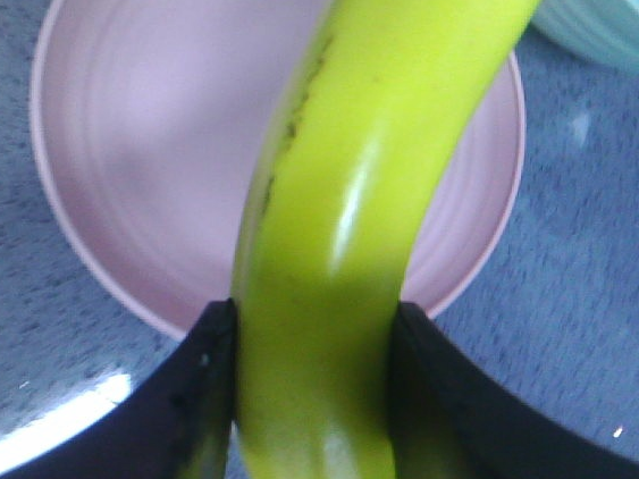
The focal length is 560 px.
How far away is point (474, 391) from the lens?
0.09 m

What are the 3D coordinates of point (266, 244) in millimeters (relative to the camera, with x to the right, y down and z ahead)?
(-10, 1, 103)

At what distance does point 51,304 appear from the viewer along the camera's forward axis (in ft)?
0.71

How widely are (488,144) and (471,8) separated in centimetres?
17.0

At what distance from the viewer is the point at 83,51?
0.648 feet

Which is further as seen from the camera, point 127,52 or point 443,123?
point 127,52

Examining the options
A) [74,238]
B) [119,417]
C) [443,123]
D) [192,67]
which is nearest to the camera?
[119,417]

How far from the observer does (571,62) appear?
0.28 m

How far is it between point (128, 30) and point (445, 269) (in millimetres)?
165

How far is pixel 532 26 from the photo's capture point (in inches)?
10.56

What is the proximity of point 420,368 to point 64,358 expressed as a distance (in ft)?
0.57

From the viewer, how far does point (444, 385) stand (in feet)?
0.28

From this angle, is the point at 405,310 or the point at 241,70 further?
the point at 241,70

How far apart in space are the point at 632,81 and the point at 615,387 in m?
0.15

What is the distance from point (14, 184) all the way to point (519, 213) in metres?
0.22

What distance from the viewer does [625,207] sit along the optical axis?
28.8 centimetres

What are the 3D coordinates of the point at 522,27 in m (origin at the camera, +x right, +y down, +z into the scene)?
(0.037, -0.039, 0.102)

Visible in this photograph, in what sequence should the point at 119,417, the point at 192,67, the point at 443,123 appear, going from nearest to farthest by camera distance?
the point at 119,417 < the point at 443,123 < the point at 192,67

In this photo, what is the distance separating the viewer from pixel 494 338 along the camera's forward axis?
0.886 feet

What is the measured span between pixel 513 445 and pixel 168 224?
17.6 cm

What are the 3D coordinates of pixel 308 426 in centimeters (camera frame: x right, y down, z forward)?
(-0.2, 3.5, 10.8)

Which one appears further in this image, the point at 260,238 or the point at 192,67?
the point at 192,67

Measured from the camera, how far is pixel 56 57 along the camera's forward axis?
190mm
